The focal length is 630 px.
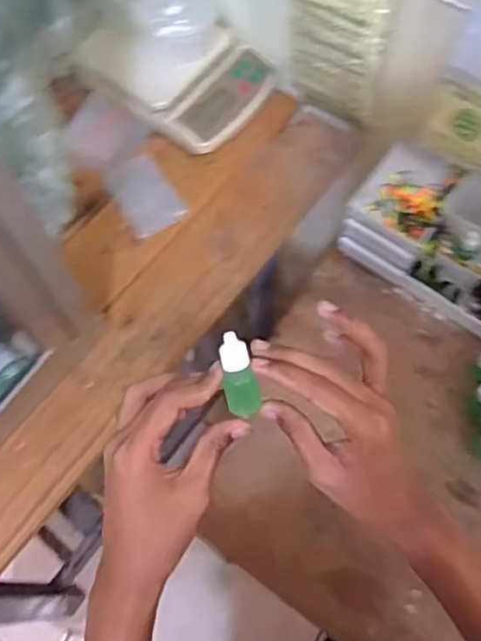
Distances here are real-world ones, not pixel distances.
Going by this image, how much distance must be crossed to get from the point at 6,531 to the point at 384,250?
0.473m

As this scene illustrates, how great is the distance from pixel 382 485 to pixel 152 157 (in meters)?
0.462

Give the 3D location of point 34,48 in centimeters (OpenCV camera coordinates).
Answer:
(-22.6, -29.7, 65.5)

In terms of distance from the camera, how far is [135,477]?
399mm

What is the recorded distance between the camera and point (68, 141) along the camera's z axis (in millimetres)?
724

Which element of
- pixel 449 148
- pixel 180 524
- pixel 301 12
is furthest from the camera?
pixel 449 148

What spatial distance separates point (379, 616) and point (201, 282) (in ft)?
1.182

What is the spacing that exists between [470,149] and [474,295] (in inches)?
6.64

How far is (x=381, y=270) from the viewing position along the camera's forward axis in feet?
2.424

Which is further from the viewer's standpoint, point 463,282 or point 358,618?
point 463,282

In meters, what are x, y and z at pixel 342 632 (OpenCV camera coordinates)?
(0.097, 0.289, 0.646)

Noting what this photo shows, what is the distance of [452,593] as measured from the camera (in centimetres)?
42.2

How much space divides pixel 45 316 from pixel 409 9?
17.89 inches

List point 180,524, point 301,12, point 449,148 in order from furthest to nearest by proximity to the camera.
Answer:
1. point 449,148
2. point 301,12
3. point 180,524

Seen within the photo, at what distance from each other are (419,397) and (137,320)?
326mm

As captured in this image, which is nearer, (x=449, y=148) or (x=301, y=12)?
(x=301, y=12)

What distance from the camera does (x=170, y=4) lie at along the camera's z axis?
72.4cm

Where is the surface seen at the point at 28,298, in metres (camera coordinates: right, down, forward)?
(-0.165, -0.019, 0.495)

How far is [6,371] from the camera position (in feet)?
1.860

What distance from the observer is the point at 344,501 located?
43.2 cm

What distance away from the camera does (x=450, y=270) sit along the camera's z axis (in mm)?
729

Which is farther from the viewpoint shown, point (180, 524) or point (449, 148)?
point (449, 148)

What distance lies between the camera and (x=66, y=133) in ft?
2.396
